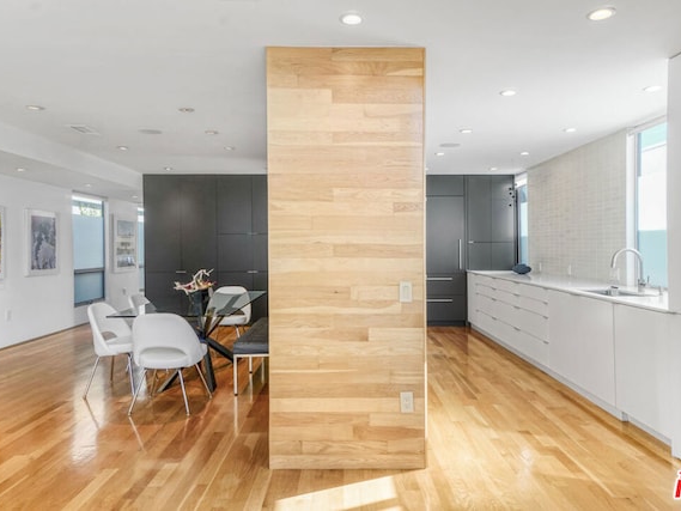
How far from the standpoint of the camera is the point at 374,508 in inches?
93.9

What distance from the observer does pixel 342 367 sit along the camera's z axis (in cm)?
285

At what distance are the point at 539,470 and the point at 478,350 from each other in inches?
129

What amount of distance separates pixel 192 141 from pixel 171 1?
3.28 meters

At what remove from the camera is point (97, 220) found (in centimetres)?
868

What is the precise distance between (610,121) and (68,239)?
25.3ft

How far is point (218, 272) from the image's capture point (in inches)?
308

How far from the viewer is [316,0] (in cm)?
230

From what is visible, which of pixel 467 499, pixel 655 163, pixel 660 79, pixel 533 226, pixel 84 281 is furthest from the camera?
pixel 84 281

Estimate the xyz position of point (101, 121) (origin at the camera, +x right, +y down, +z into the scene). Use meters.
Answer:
(-2.26, -1.27, 4.51)

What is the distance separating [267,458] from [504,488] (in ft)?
4.59

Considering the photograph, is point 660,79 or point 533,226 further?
point 533,226

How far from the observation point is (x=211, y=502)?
2453 millimetres

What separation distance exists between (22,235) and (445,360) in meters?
5.90

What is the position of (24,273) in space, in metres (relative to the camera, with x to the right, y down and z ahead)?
(-4.36, 0.25, 6.61)

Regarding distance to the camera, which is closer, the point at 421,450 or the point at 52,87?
the point at 421,450

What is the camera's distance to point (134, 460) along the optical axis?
2956 mm

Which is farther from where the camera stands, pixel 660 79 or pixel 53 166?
pixel 53 166

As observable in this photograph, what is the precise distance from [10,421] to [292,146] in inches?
119

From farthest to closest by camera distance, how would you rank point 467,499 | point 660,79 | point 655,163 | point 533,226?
point 533,226
point 655,163
point 660,79
point 467,499

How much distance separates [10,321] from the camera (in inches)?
250

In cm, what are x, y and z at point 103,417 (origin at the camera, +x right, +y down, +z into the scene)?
(-185, 126, 372)

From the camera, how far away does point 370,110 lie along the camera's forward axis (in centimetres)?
282
